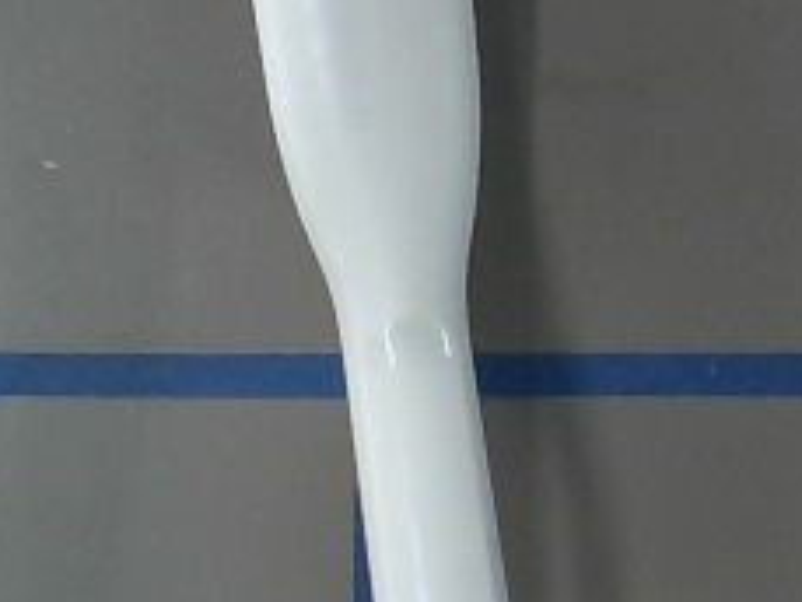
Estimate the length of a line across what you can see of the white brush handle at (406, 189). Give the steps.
Real size ~ 3.2 cm
Edge pixels: (298, 203), (476, 181)
Size in pixels = sqrt((476 - 298)**2 + (203 - 181)**2) = 179 px
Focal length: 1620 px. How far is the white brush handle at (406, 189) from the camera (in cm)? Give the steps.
Distance = focal length * real size / size in pixels = 1620 * 3.2 / 179 = 29.0 cm
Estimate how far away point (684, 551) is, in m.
0.356
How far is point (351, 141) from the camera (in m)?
0.287
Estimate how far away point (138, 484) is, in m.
0.355
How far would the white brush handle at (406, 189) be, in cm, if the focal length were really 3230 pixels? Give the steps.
Distance = focal length * real size / size in pixels = 3230 * 3.2 / 179 = 57.7 cm
